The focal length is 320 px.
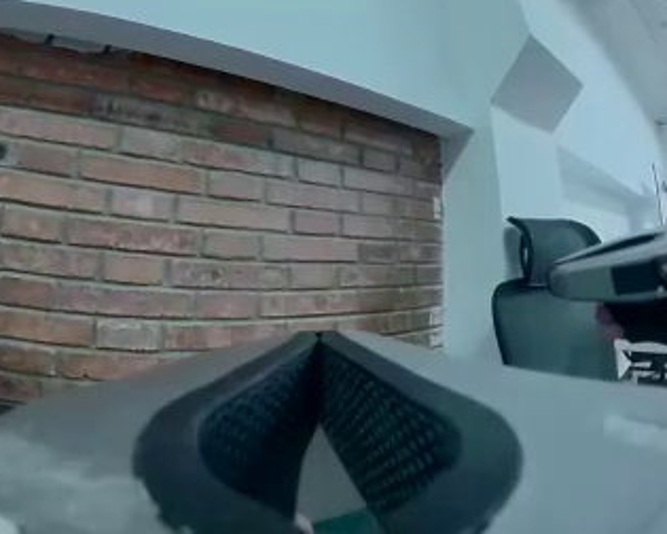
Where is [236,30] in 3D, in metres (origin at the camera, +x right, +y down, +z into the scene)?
(-0.166, -0.396, 0.425)

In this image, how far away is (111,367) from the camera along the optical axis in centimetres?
50.0

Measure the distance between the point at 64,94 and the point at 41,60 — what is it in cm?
8.9

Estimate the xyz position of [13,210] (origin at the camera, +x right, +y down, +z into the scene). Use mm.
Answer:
(-530, -53, 386)

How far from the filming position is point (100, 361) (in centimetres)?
49.0

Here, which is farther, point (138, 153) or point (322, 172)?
point (322, 172)

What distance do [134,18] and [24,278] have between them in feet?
1.551

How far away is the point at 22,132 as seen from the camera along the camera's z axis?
37.0 centimetres

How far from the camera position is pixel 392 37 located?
615mm

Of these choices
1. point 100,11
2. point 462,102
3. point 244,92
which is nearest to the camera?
point 100,11

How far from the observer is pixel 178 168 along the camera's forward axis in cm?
52.9

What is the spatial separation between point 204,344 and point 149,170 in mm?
336

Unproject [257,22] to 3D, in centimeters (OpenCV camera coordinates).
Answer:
(-13.4, -42.8, 44.2)

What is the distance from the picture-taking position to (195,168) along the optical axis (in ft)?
1.790

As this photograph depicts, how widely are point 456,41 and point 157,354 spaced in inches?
42.25

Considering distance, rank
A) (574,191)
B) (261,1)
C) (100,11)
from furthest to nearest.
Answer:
(574,191) > (261,1) > (100,11)

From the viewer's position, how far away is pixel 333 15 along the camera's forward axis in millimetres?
525

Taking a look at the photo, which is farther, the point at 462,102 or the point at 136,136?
the point at 462,102

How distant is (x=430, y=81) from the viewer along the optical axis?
687mm

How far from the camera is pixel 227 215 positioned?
58.7 centimetres

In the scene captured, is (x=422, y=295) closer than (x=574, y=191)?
Yes

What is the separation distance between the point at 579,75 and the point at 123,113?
1.254m

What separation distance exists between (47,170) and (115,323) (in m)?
0.290
